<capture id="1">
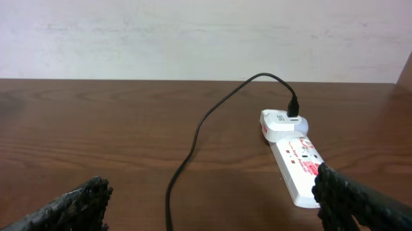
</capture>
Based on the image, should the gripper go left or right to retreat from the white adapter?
Left.
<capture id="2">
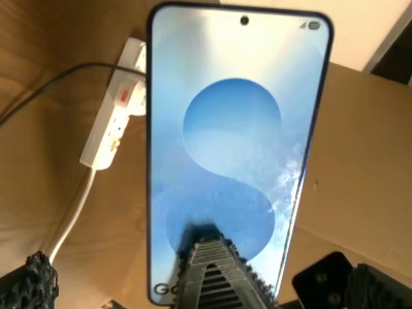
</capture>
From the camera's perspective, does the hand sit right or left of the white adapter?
Right.
